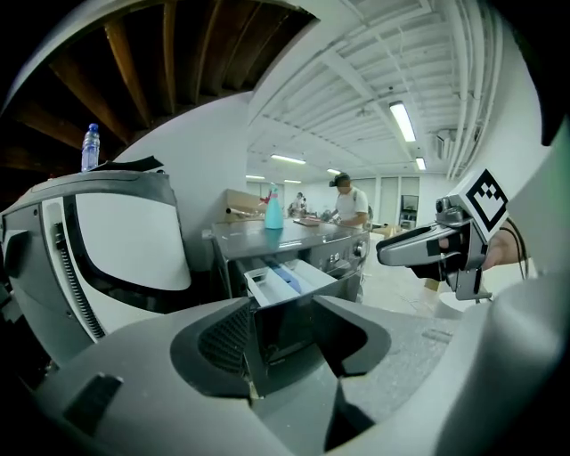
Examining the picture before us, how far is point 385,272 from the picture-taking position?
2406 mm

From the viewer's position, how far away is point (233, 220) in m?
0.957

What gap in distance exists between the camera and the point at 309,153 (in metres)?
3.797

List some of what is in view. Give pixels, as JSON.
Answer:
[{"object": "drawer", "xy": [287, 280]}]

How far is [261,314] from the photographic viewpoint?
0.465 feet

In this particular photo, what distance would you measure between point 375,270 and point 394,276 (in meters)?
0.414

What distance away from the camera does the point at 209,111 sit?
1.151 meters

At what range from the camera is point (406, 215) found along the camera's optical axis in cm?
385.0

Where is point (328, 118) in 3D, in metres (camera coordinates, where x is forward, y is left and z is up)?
(2.075, -0.835, 2.092)

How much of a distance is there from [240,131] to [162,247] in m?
1.785

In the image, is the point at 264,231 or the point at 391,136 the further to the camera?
the point at 391,136

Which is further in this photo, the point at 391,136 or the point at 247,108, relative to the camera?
the point at 391,136

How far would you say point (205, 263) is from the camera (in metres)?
1.514

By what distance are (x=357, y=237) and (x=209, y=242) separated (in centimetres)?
113.8

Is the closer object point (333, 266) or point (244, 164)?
point (333, 266)

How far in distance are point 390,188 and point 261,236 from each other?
18.941 feet

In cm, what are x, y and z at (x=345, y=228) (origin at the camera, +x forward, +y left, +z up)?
(60.1, -28.6, 0.2)

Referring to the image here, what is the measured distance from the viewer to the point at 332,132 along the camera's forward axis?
2512 millimetres
